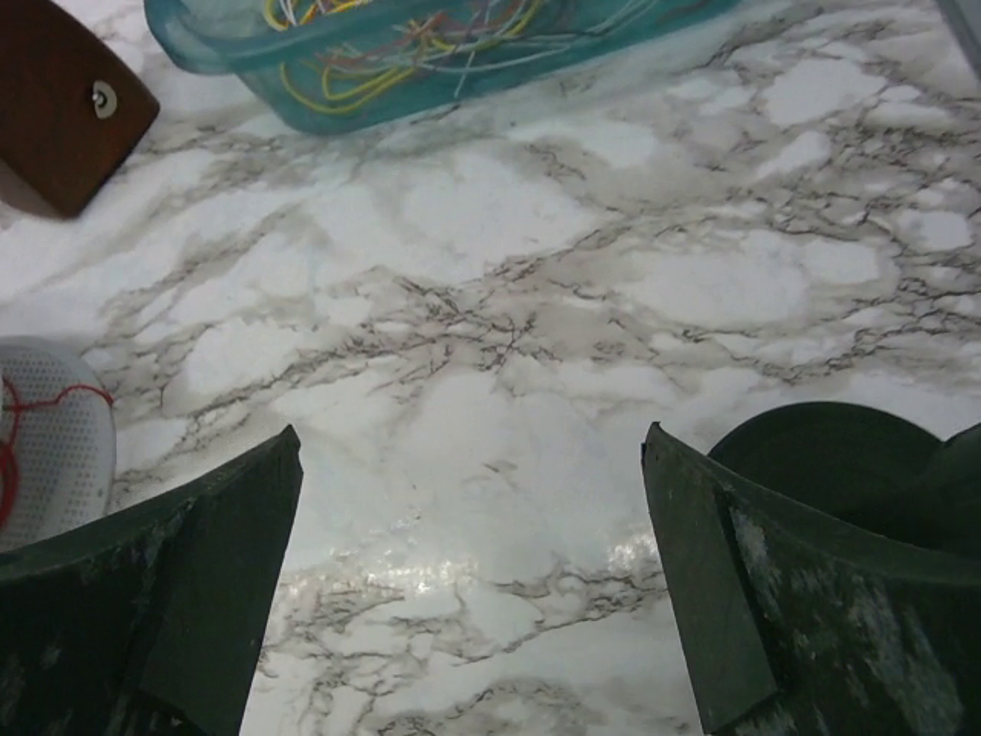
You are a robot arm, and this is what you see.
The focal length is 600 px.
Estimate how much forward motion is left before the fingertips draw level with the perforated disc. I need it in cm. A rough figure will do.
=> ~9 cm
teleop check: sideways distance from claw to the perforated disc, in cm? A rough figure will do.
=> 21 cm left
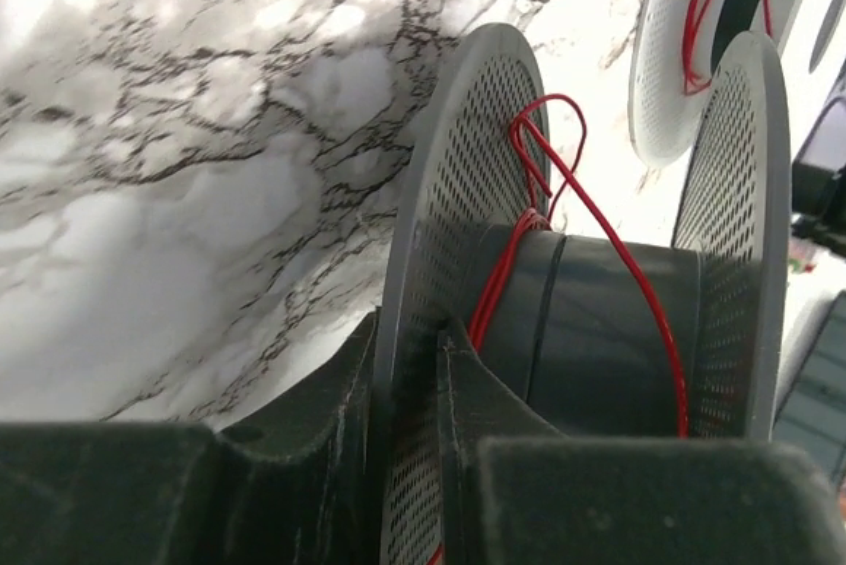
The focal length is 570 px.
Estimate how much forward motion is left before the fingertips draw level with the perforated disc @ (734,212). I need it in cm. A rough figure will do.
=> ~1 cm
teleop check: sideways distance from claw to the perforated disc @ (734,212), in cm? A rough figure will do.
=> 8 cm right
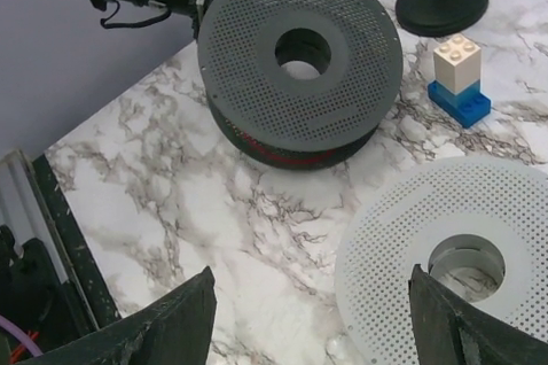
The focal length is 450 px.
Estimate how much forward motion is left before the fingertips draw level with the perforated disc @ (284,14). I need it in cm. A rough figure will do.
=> ~36 cm
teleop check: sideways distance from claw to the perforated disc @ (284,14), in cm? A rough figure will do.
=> 4 cm left
